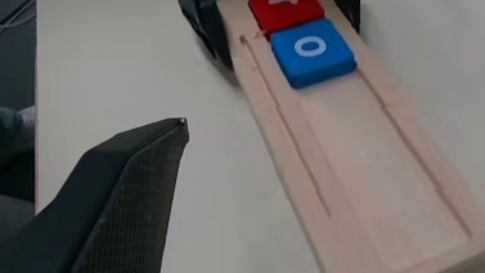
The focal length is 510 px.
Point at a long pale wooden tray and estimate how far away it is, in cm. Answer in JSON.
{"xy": [390, 218], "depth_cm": 18.8}
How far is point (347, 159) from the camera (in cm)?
20.5
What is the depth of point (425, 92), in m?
0.236
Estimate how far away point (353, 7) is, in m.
0.256
